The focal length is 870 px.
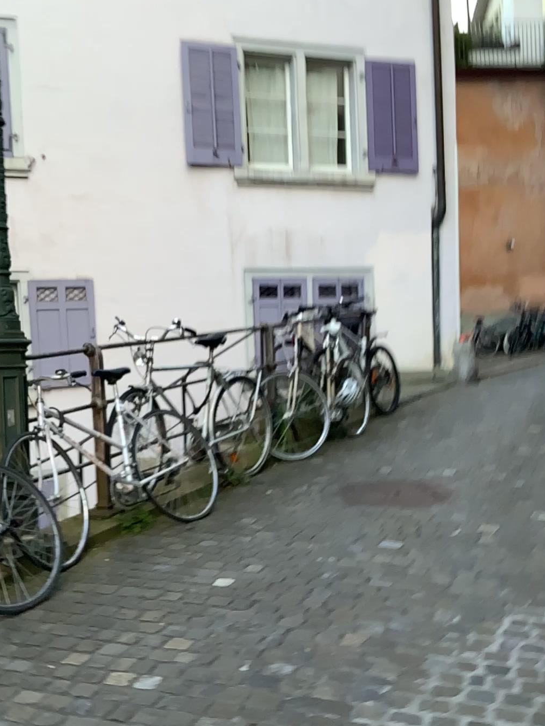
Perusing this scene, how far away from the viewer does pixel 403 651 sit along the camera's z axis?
3014mm

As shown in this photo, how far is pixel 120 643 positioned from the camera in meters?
3.13

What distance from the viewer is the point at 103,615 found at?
340 cm

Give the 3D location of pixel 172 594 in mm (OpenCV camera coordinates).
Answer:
(-418, 970, 3609)

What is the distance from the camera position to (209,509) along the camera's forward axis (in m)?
4.94

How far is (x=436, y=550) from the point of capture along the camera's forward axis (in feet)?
13.5

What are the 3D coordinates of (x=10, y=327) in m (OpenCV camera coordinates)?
(-1.23, -0.17, 4.04)

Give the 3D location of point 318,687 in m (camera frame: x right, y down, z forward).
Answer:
(0.15, 1.04, 2.76)

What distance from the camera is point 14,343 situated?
403 centimetres

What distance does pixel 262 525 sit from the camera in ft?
15.1

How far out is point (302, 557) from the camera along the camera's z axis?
13.3ft

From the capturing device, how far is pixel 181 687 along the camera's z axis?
9.10 feet
